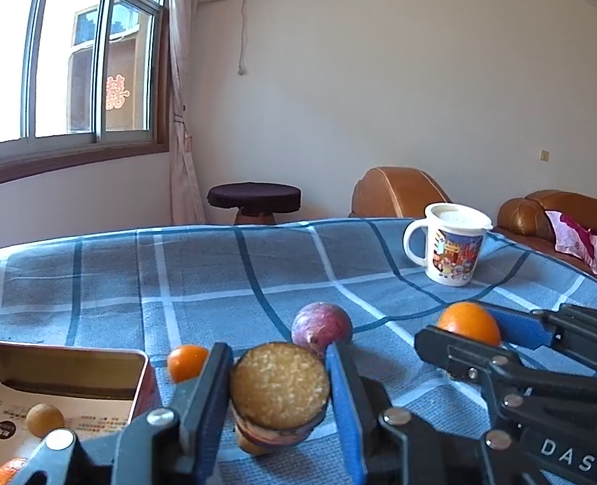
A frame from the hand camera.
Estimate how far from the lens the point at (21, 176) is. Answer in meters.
About 0.993 m from the camera.
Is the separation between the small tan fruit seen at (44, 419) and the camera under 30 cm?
Yes
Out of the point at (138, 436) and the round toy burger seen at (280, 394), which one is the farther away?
The round toy burger seen at (280, 394) sits farther back.
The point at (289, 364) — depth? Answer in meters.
It's 0.110 m away.
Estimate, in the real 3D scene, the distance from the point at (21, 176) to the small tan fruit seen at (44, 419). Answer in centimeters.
Around 129.6 cm.
